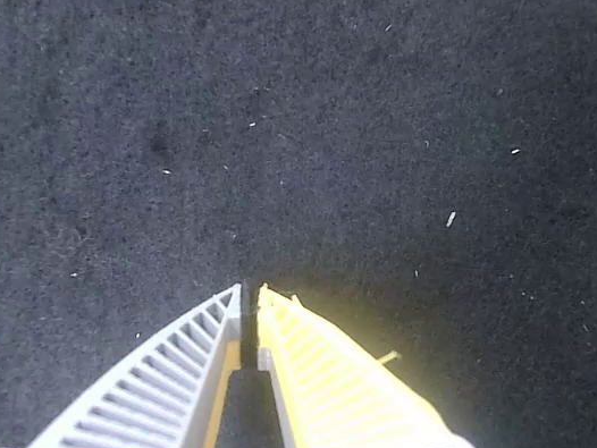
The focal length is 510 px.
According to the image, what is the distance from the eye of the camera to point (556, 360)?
133mm

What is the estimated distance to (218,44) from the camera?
0.138 metres

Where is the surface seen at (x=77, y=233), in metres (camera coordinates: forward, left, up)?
(0.136, 0.058, -0.002)

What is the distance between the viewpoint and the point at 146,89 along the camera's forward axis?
0.138 metres

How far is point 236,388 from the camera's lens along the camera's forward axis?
131mm

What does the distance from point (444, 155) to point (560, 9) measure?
0.168ft

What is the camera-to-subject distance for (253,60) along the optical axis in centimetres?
13.8

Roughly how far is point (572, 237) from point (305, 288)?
71mm

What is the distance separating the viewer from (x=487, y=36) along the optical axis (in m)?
0.137

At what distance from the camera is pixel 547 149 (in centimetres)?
13.7

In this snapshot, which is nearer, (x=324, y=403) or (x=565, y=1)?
(x=324, y=403)

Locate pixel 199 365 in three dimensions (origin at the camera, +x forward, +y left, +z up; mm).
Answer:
(98, 19, -27)

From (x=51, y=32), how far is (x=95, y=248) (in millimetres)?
60

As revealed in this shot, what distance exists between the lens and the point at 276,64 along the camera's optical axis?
0.452 ft

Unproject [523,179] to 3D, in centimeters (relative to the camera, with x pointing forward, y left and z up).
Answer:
(13.7, -5.9, 1.2)

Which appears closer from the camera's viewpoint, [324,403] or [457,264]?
[324,403]

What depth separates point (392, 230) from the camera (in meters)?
0.136

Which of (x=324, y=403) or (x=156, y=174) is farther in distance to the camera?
(x=156, y=174)

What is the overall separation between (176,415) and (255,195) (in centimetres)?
6.6

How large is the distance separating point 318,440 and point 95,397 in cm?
3.7

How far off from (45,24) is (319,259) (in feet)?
0.317
